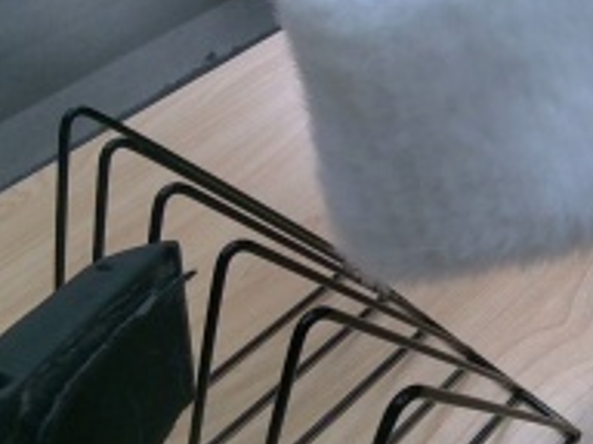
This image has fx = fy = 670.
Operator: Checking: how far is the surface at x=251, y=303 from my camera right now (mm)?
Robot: About 390 mm from the camera.
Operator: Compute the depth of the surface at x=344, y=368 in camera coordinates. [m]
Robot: Its depth is about 0.349 m.
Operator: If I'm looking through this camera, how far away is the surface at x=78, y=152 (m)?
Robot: Looks like 0.511 m.
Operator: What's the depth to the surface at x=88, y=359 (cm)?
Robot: Close to 7.3 cm.
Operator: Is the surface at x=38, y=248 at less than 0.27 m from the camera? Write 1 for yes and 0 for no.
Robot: 0
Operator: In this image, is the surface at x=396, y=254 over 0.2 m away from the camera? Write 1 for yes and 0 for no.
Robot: 0
